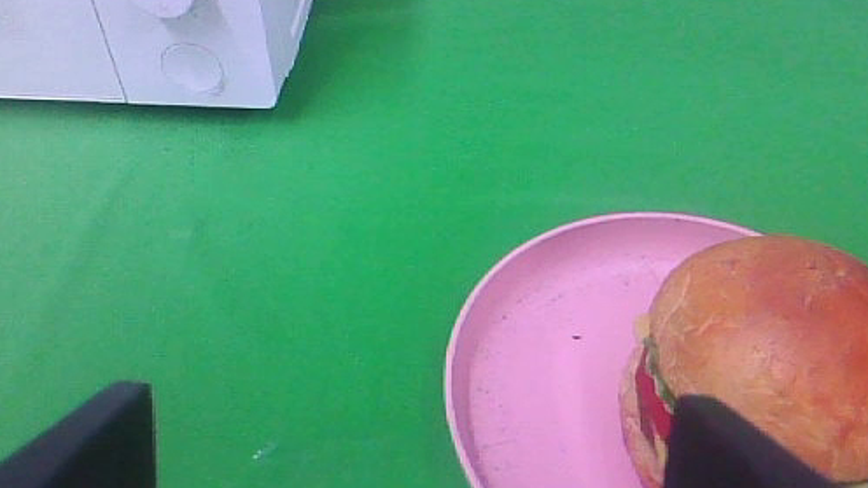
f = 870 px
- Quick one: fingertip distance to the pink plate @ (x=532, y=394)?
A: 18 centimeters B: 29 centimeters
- B
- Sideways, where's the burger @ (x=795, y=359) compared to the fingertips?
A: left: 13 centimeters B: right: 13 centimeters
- B
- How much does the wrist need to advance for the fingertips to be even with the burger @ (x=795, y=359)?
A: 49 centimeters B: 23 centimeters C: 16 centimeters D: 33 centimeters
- C
